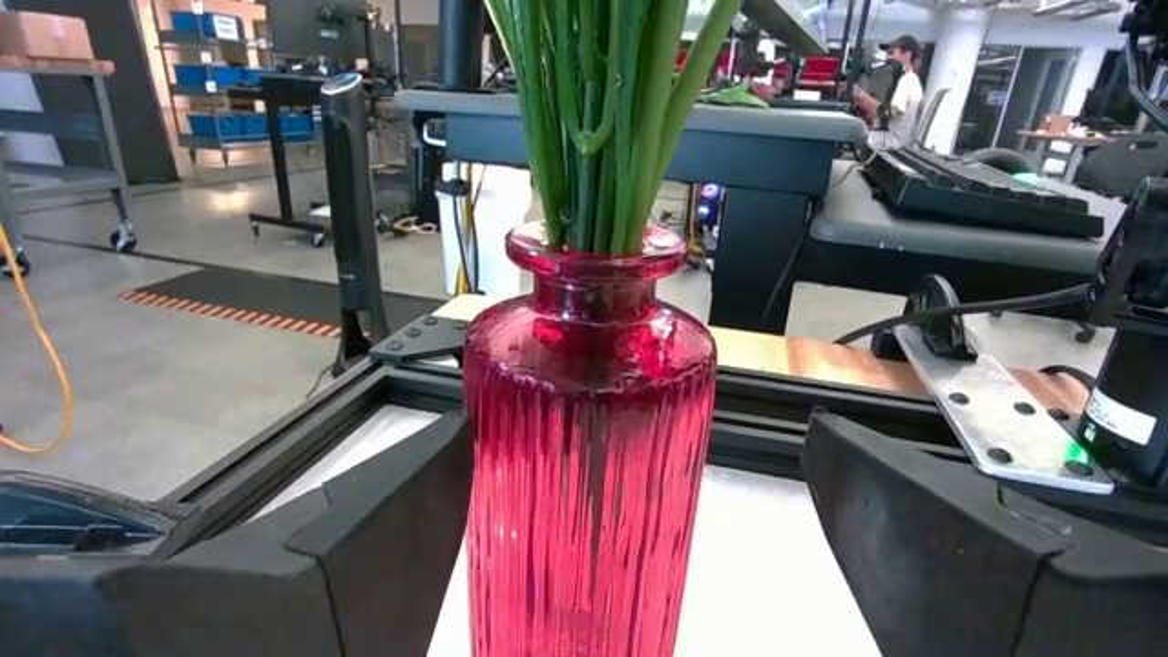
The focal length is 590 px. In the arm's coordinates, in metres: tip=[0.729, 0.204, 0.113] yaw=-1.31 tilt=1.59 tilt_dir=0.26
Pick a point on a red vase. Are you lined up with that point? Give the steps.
Red vase: at (590, 356)
Going straight down, the gripper lands at: (643, 437)
Gap right in the picture: about -0.011 m
Gap up in the picture: about -0.002 m
Picture right, in the arm's axes = (cos(yaw), sin(yaw)) = (cos(-1.31), sin(-1.31)) = (0.258, -0.966)
Picture up, in the arm's axes = (-sin(yaw), cos(yaw)) = (0.966, 0.258)
Move = gap right * picture right + gap up * picture up = -0.011 * (0.258, -0.966) + (-0.002) * (0.966, 0.258) = (-0.005, 0.010) m
Goal = tip + move = (0.729, 0.204) + (-0.005, 0.010) = (0.724, 0.214) m
Length of the move = sqrt((-0.005)^2 + 0.010^2) = 0.011 m
Lined up (within 0.02 m)? 0.011 < 0.02, so yes
